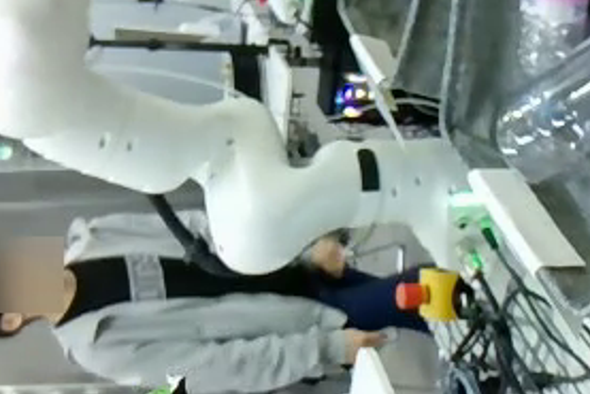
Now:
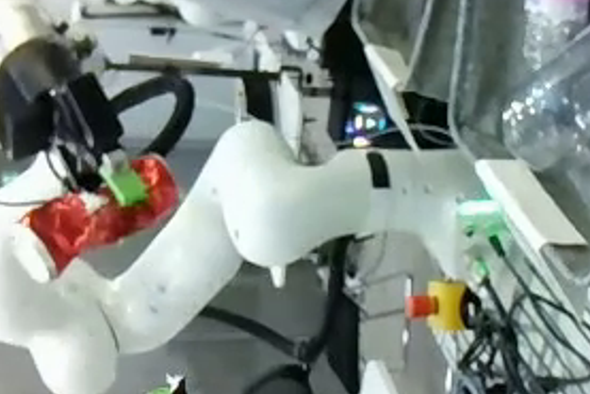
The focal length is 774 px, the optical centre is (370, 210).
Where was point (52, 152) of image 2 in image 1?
moved
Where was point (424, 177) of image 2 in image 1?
[415, 168]
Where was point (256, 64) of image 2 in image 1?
[244, 37]
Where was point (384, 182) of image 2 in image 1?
[374, 183]
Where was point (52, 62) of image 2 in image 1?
moved
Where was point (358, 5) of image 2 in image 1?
out of view
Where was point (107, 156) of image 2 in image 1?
moved
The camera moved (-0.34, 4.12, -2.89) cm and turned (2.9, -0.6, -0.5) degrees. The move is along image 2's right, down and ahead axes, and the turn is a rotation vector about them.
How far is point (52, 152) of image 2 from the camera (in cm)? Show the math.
Match in image 1: it moved, so can't triangulate
Depth by eye ≈ 62.1 cm
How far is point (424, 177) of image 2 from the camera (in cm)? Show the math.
Match in image 1: (415, 168)
Lens distortion: small
Corrected for the turn = (415, 168) rotated by (-2.9, 0.6, 0.5) degrees = (423, 208)
Shift in y = 208 - 177 = 31 px
Pixels from centre = 208 - 210 = -2 px
Depth = (focal length * move down - pixels from centre * move ahead) / shift = (774 * 4.12 - (-2) * (-2.89)) / 31 = (3188.88 - 5.78) / 31 = 3183.1 / 31 = 102.7 cm
